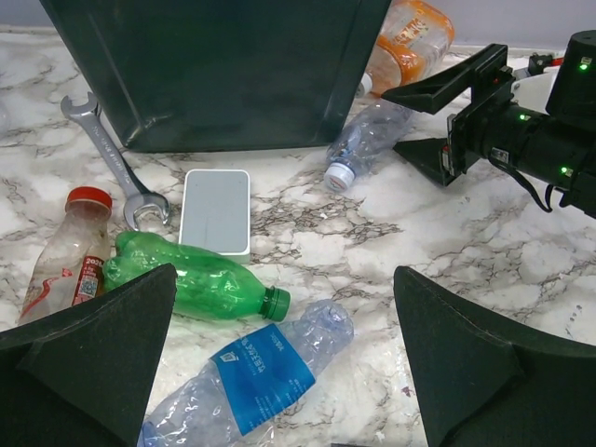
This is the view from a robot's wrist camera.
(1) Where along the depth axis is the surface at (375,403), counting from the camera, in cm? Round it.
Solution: 33 cm
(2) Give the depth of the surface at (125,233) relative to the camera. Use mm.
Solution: 310 mm
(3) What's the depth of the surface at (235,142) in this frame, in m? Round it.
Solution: 0.42 m
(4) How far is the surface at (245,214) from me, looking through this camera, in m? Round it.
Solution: 0.38 m
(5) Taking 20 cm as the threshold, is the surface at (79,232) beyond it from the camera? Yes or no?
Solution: yes
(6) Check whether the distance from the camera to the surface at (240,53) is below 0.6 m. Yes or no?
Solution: yes
